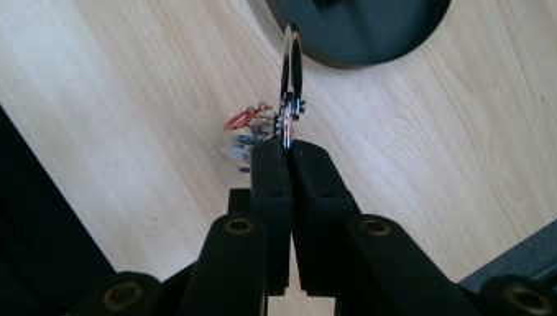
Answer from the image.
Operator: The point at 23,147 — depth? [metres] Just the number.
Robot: 0.307
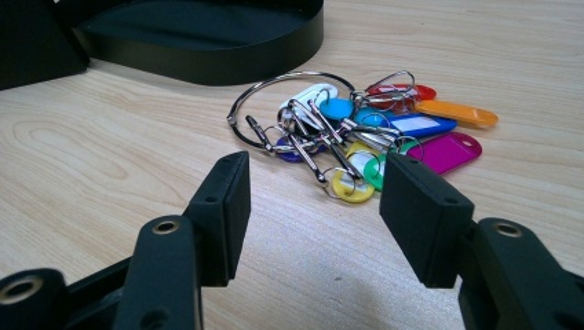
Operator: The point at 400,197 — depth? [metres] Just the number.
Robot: 0.090
